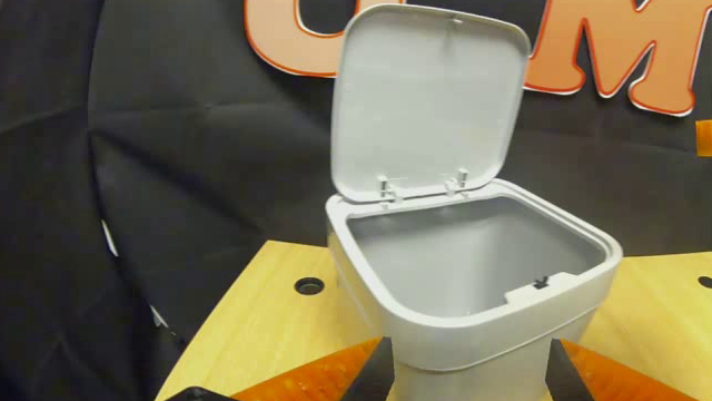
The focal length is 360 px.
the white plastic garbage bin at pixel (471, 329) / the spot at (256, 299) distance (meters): 0.531
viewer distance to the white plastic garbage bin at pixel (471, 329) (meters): 0.190
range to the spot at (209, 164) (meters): 0.657
